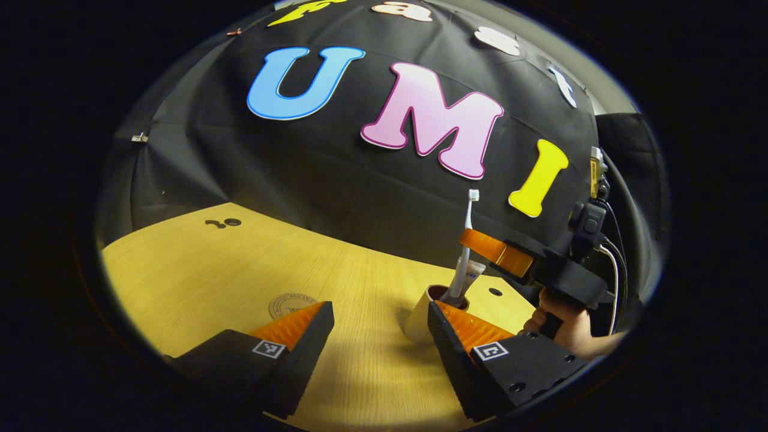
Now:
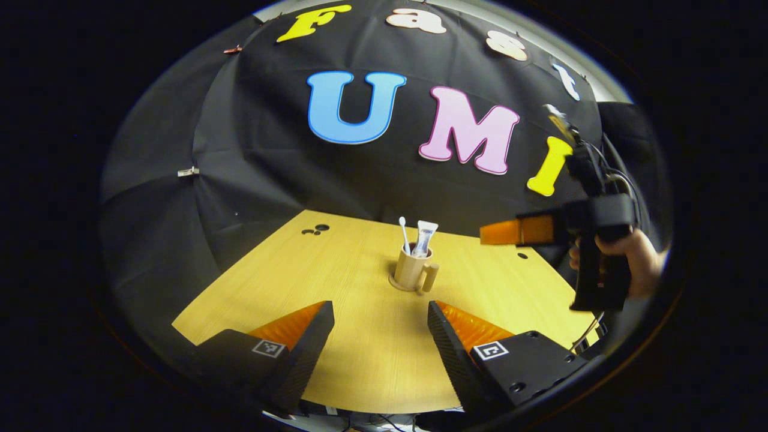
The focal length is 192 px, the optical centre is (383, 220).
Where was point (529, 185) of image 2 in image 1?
[511, 200]
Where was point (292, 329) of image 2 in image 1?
on the gripper
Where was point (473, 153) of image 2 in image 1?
[437, 144]
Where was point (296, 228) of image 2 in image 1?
[201, 217]
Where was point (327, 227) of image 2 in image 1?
[239, 222]
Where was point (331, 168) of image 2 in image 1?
[257, 151]
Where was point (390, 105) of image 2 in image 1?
[337, 78]
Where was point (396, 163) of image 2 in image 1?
[332, 148]
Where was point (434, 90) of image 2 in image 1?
[396, 65]
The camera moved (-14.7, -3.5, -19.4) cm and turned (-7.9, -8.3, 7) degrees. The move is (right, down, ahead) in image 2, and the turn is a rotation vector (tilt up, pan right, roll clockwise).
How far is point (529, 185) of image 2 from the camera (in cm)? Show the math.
Match in image 1: (511, 200)
Lens distortion: too large to triangulate
Depth by eye: about 63.2 cm
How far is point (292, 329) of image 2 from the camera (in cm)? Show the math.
Match in image 1: it moves with the camera, so can't triangulate
Depth by eye: about 9.4 cm
